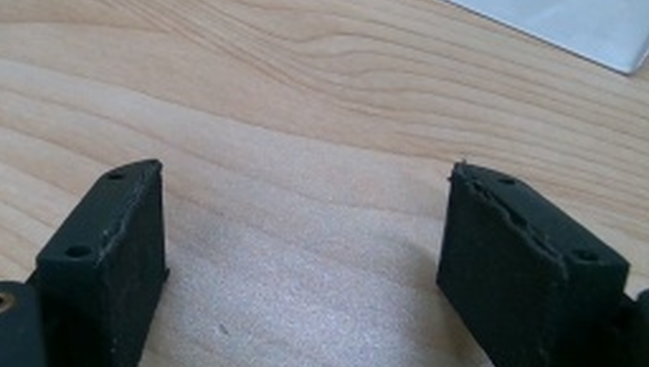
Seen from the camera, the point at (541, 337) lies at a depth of seven centimetres.
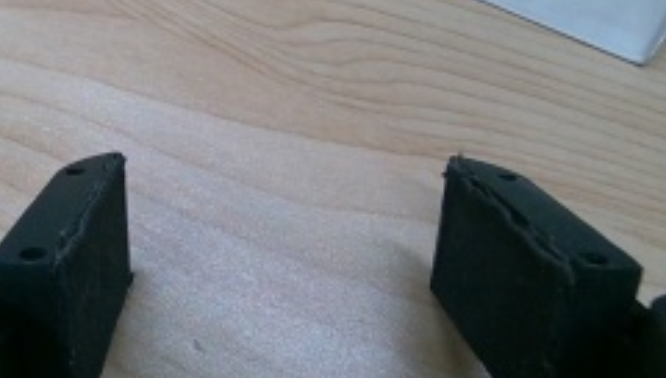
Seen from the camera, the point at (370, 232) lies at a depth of twelve centimetres.
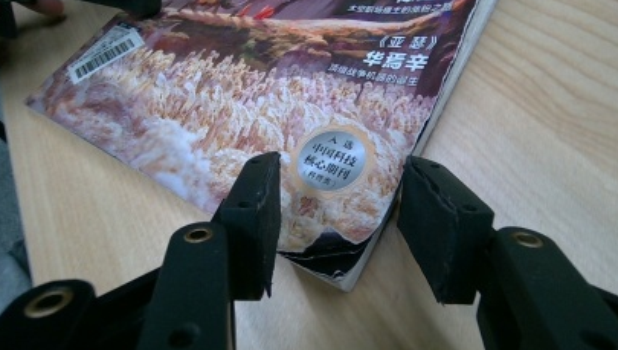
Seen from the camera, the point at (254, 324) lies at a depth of eleven centimetres.
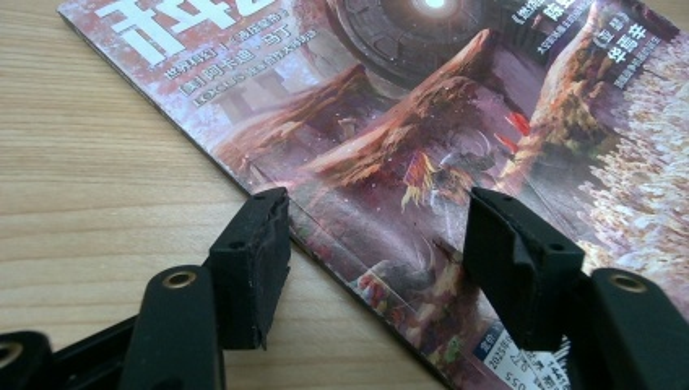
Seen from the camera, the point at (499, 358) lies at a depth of nine centimetres.
